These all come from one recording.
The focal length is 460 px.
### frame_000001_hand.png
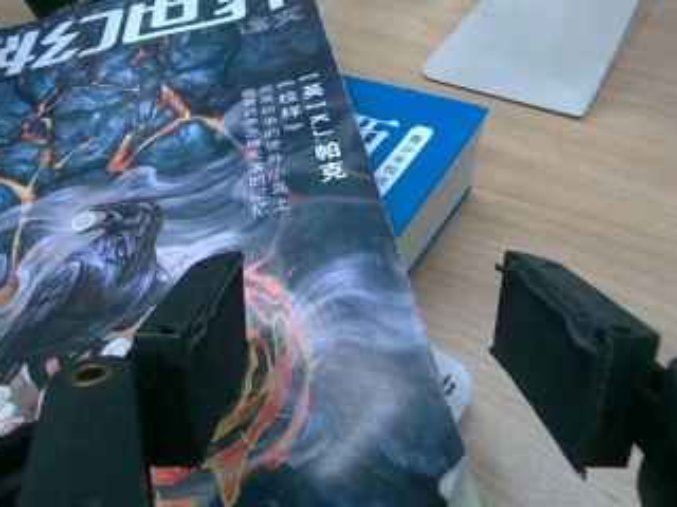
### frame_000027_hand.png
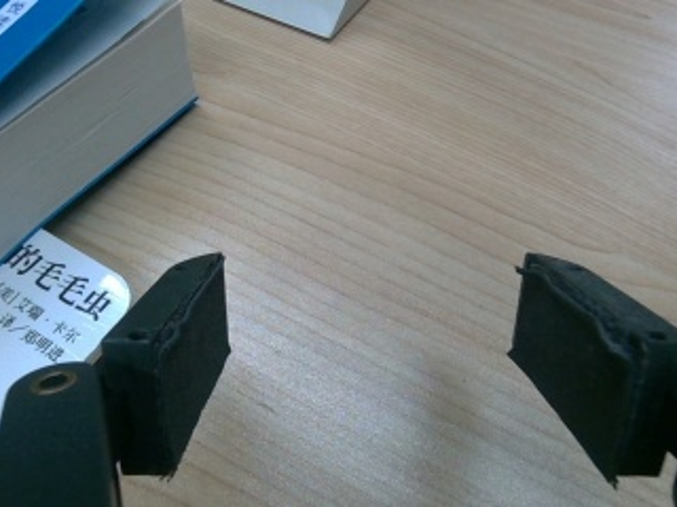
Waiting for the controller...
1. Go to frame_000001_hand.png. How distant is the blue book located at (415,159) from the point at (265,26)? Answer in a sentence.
My estimate is 3.8 inches.
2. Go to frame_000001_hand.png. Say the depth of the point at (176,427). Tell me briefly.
Somewhere near 2.6 inches.
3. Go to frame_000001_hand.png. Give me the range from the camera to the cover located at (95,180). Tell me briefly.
About 6.0 inches.
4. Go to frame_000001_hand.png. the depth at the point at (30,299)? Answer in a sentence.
The point at (30,299) sits about 4.4 inches away.
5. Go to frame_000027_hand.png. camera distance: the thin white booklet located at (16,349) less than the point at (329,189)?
Yes.
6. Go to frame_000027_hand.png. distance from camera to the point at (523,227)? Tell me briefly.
Approximately 6.0 inches.
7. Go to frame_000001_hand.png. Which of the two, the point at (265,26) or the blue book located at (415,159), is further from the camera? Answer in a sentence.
The point at (265,26) is the farther one.
